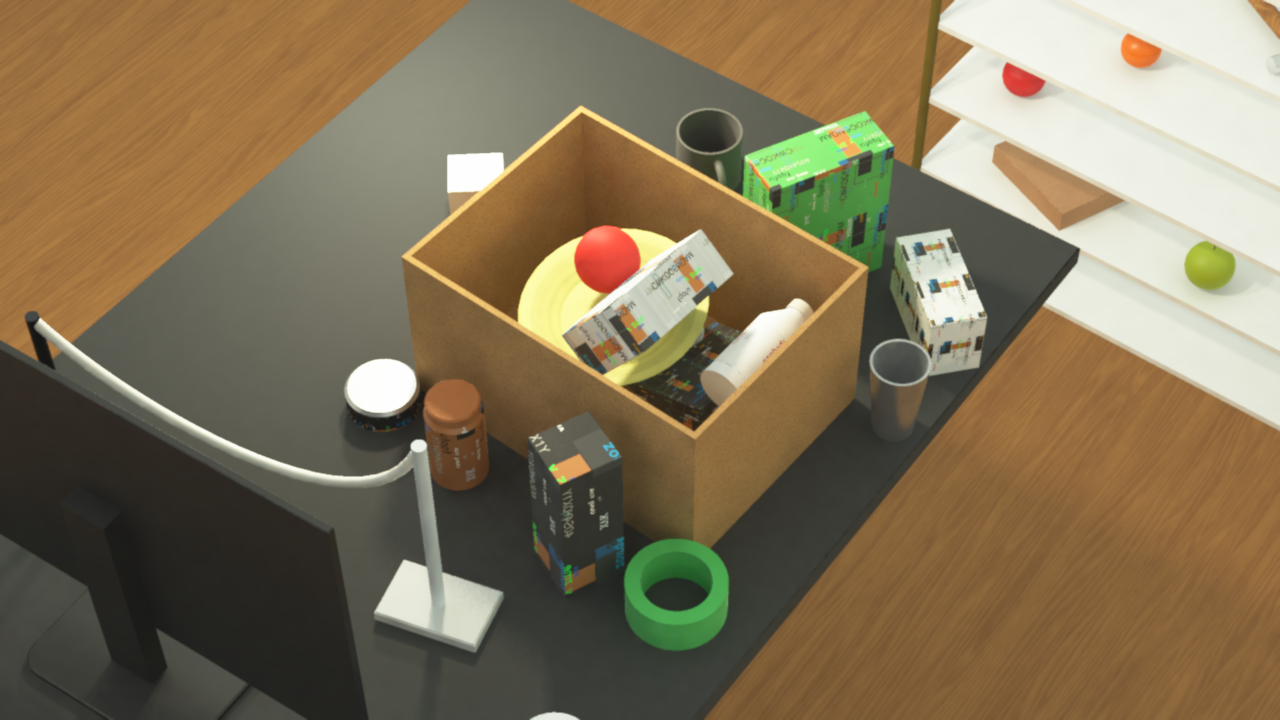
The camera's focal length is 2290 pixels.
Is it the surface at (x=835, y=77) or the can at (x=383, y=395) that's farther from the camera?
Answer:
The surface at (x=835, y=77).
Is it the surface at (x=602, y=545) or the surface at (x=74, y=405) that's farther from the camera?
Answer:
The surface at (x=602, y=545).
Is it the cup at (x=897, y=387) or the surface at (x=1146, y=267) that's farther from the camera?
Answer:
The surface at (x=1146, y=267).
Is it the surface at (x=144, y=622) or the surface at (x=669, y=234) that's farther from the camera?
Answer:
The surface at (x=669, y=234).
What distance separates the box at (x=648, y=304) from the camera?
Answer:
2.37 m or so.
What's the z-distance of the surface at (x=630, y=586) from the camera?
Answer:
2.38 m.
